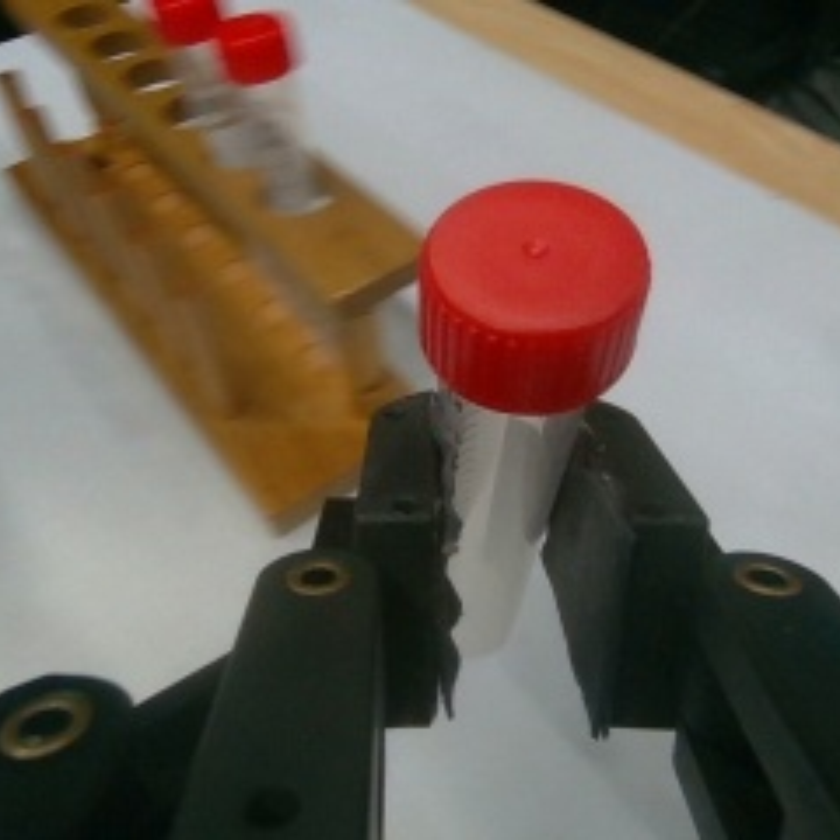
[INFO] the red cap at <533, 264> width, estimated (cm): 1.9
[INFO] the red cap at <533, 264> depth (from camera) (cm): 6.4
